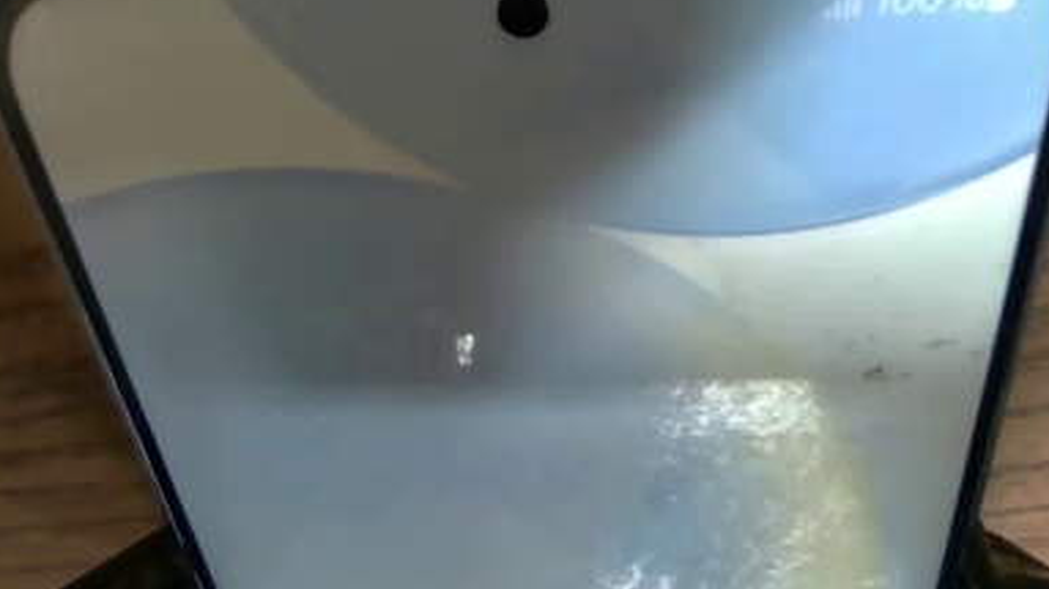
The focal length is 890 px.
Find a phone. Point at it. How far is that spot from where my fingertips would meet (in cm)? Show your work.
Where the fingertips would meet: pixel (582, 569), depth ≈ 9.5 cm
Phone: pixel (532, 280), depth ≈ 7.2 cm
Forward = object depth - fingertip depth = 7.2 - 9.5 = -2.3 cm
Right of the fingertips ≈ -0.4 cm
Down from the fingertips ≈ -3.2 cm
Distance = √(forward² + right² + down²) = √((-2.3)² + (-0.4)² + (-3.2)²) = 4.0 cm
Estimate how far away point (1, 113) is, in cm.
7.0
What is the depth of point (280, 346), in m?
0.076
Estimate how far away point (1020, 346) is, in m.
0.081
